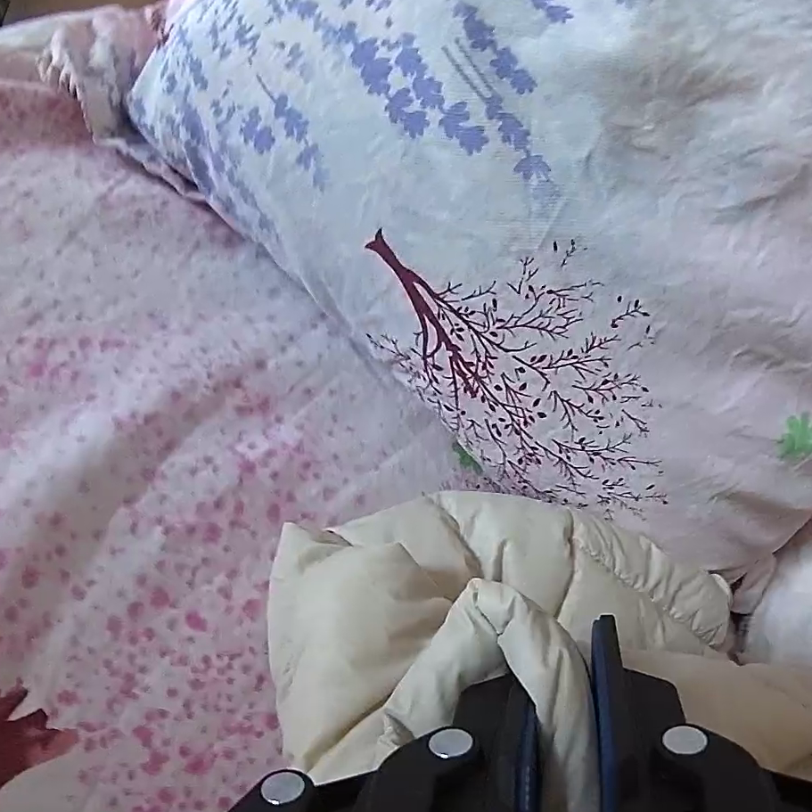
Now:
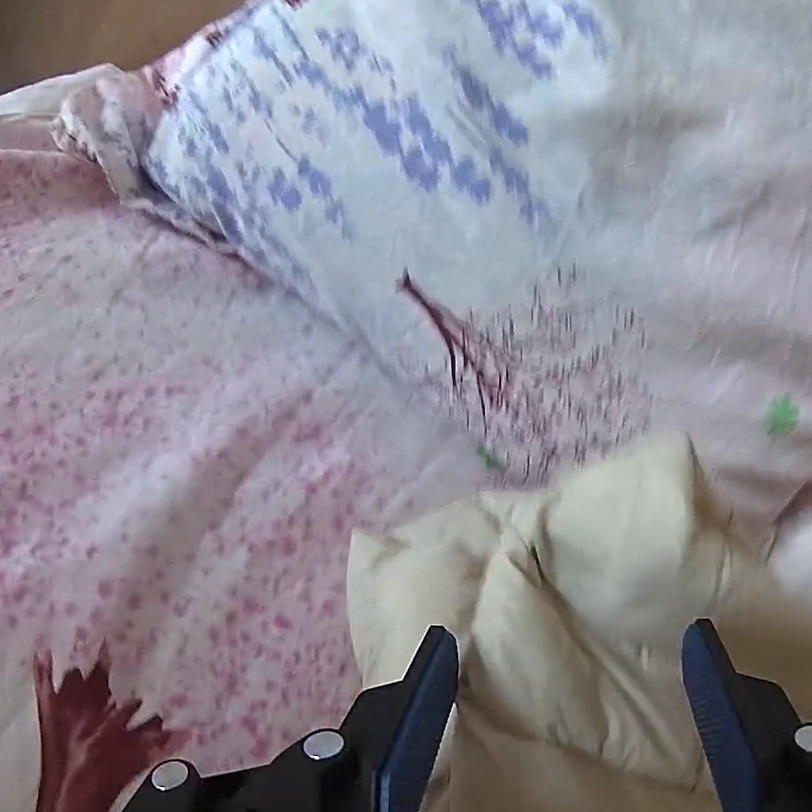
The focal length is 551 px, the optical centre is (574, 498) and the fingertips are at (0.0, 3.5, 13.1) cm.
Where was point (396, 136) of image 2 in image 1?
[384, 76]
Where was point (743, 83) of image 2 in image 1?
[786, 51]
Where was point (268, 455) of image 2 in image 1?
[204, 426]
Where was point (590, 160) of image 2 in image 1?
[602, 118]
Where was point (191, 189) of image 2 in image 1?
[165, 128]
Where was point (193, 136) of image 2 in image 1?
[175, 72]
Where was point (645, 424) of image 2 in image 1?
[643, 430]
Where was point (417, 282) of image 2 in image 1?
[391, 242]
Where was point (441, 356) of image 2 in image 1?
[413, 331]
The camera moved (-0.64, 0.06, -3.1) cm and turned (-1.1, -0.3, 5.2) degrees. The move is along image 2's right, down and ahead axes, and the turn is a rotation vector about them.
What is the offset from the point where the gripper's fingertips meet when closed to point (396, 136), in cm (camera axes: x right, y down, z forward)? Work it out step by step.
In image 1: (384, 76)
Lens distortion: too large to triangulate
Estimated depth ≈ 14.8 cm
Right of the camera ≈ -5.9 cm
Down from the camera ≈ -12.1 cm
From the fingertips = (right, down, depth) − fingertips = (-5.9, -12.1, 14.8) − (0.0, 3.5, 13.1) = (-5.9, -15.6, 1.7) cm
Would closing now pinch that exact spot? no
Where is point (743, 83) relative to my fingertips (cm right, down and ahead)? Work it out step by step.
In image 1: (786, 51)
Lens distortion: too large to triangulate
Estimated depth ≈ 14.9 cm
Right of the camera ≈ 6.1 cm
Down from the camera ≈ -14.9 cm
From the fingertips = (right, down, depth) − fingertips = (6.1, -14.9, 14.9) − (0.0, 3.5, 13.1) = (6.1, -18.4, 1.8) cm
Would closing now pinch that exact spot? no
